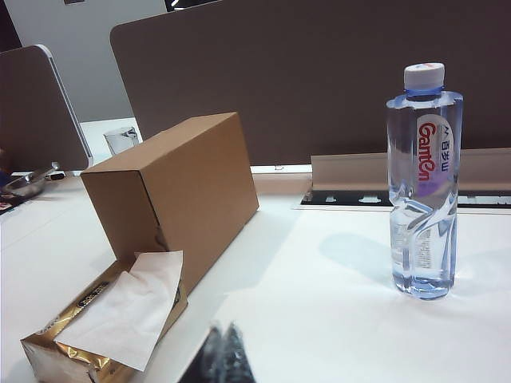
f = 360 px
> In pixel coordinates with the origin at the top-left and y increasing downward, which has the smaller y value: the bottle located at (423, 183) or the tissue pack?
The bottle.
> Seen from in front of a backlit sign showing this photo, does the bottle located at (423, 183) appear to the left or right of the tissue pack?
Right.
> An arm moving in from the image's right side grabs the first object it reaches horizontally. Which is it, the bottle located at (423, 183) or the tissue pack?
The bottle.
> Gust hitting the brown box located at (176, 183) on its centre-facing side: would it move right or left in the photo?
Left.
